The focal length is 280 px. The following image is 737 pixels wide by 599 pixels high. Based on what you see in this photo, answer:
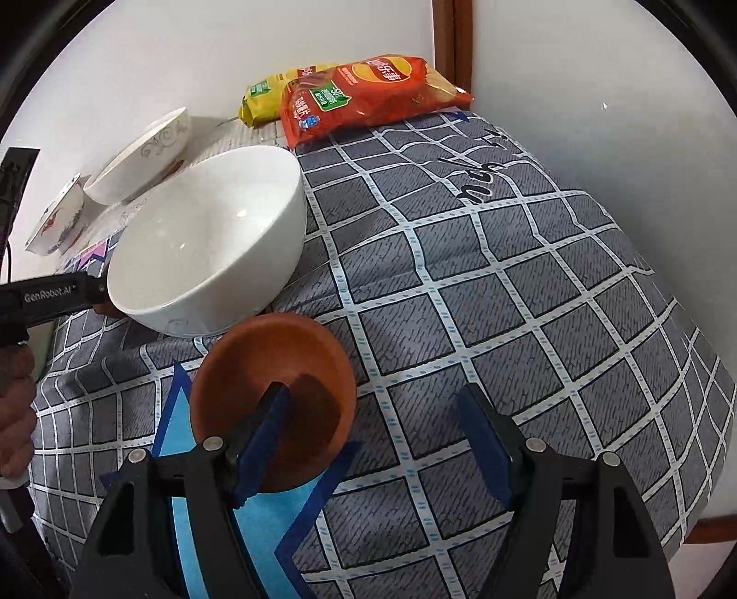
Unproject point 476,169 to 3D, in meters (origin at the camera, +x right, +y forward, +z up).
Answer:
(0.075, 0.180, 0.107)

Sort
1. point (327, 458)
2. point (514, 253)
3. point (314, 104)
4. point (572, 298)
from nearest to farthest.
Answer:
1. point (327, 458)
2. point (572, 298)
3. point (514, 253)
4. point (314, 104)

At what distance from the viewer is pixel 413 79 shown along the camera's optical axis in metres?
0.21

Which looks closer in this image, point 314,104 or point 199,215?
point 199,215

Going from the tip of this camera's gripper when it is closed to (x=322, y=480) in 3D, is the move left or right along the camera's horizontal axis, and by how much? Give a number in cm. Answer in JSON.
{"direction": "left", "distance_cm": 2.3}

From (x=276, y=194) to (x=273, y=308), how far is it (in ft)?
0.21

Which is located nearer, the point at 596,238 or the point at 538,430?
the point at 538,430

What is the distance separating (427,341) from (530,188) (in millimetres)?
136

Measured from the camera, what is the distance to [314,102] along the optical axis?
207mm

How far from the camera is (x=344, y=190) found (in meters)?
0.19

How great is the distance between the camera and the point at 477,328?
0.13m

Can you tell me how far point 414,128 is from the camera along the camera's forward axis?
9.84 inches

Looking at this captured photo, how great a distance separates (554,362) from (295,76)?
1.442 ft

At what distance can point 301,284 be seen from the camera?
14.1 cm

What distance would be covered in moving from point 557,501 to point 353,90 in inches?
12.41

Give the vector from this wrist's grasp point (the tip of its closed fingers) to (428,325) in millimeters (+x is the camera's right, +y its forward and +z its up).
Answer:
(24, 3, 31)

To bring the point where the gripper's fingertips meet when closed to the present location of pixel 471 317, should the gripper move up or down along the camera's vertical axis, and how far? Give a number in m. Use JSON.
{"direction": "up", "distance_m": 0.035}

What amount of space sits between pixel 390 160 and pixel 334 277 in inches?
4.99

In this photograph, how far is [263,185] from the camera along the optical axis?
0.477 feet

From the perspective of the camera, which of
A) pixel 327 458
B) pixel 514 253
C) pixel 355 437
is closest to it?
pixel 327 458

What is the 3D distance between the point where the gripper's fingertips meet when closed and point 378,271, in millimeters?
61

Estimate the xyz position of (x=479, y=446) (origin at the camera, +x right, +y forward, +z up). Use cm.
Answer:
(3.5, 8.4, -4.5)

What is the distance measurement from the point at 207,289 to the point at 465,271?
0.411ft

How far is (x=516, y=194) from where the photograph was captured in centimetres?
15.9

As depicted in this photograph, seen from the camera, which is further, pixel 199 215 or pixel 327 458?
pixel 199 215

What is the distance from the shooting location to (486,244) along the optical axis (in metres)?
0.15

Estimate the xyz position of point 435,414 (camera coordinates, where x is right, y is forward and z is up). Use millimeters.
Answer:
(25, 111, -41)
